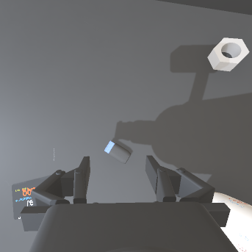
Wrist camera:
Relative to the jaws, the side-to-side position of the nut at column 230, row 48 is 0.173 m to the right.
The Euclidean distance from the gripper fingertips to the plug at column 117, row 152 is 0.075 m.
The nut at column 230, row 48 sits 0.227 m from the camera.
